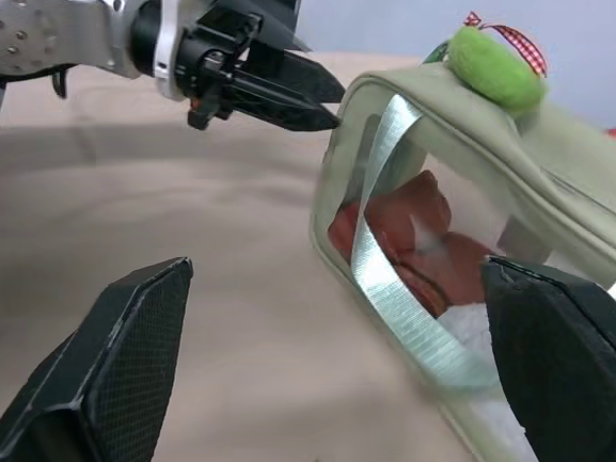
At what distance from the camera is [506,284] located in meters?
0.088

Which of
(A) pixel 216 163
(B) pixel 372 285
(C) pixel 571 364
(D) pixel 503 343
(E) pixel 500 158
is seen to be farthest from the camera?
(A) pixel 216 163

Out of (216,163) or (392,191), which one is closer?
(392,191)

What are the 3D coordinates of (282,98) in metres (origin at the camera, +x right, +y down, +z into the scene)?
(-0.016, -0.083, 0.262)

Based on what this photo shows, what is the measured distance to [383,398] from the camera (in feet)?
0.795

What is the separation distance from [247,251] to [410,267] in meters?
0.118

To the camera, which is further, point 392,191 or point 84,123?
point 84,123

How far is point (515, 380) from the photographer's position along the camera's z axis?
0.272ft

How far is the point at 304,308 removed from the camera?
27.9 cm

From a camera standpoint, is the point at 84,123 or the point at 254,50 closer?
the point at 254,50

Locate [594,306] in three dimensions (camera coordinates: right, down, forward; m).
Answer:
(0.047, 0.012, 0.070)

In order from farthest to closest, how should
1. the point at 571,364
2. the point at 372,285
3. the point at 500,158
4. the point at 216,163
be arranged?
the point at 216,163, the point at 372,285, the point at 500,158, the point at 571,364

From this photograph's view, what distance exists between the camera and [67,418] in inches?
2.12

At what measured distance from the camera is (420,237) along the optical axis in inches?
10.17

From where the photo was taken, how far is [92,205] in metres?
0.312

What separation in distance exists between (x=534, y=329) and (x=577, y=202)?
121mm

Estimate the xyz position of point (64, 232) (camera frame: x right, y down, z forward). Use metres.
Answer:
(-0.171, 0.001, 0.288)

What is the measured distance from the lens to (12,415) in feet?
0.182

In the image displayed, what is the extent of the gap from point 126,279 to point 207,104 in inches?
8.22

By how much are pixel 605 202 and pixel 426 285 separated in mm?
100

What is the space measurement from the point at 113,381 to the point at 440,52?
0.266m

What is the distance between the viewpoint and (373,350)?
0.265 metres

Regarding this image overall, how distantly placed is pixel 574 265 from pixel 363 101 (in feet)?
0.483
